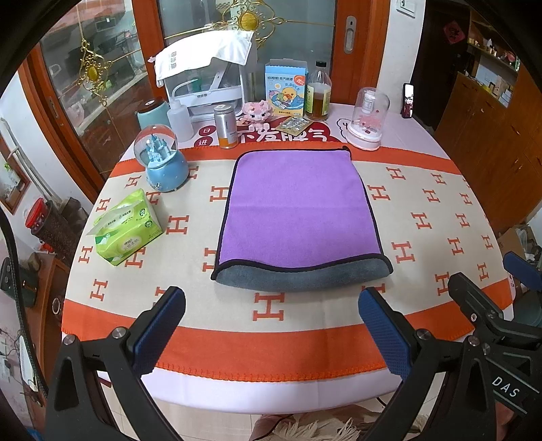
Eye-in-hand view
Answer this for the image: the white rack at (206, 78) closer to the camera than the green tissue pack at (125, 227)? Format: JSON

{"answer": false}

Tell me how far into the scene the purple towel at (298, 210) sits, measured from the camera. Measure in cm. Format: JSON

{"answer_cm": 39.1}

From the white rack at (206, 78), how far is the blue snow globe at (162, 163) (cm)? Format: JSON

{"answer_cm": 34.4}

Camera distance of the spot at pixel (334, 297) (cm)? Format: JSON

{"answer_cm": 30.5}

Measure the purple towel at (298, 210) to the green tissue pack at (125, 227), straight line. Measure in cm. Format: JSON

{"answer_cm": 32.6}

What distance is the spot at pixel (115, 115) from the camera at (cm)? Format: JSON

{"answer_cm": 100.1}

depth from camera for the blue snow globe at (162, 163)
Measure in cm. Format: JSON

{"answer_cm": 37.9}

